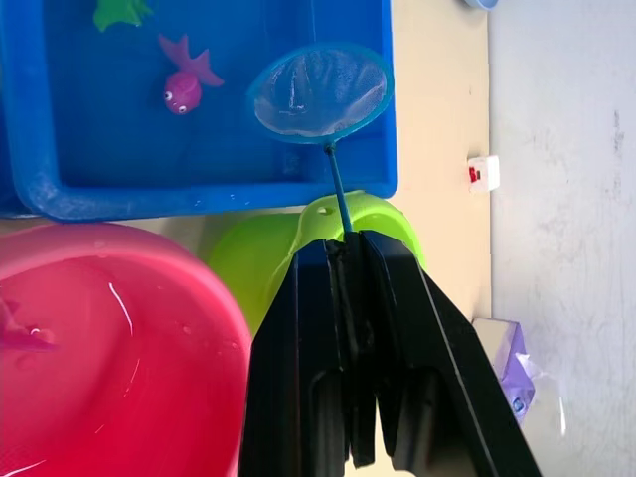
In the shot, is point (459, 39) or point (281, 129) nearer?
point (281, 129)

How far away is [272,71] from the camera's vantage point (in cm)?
19.7

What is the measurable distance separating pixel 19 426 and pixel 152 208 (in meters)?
0.110

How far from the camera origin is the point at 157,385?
0.175 meters

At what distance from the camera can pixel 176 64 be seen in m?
0.208

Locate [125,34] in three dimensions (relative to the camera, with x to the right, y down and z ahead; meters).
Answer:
(-0.094, -0.099, 0.189)

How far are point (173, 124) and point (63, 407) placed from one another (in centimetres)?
14.6

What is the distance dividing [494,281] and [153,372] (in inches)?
21.67

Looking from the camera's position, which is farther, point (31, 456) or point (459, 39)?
point (459, 39)

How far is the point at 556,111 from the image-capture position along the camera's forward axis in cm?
52.3

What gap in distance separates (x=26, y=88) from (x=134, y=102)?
9.2 cm

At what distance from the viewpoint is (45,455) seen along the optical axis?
0.163m

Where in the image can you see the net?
(320, 90)

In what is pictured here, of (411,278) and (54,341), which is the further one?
(54,341)

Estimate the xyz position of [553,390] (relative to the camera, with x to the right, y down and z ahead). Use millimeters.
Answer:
(345, 225, 562)

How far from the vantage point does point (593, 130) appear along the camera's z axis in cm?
49.8

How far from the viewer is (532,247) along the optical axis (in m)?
0.561

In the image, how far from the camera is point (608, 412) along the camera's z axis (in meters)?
0.523
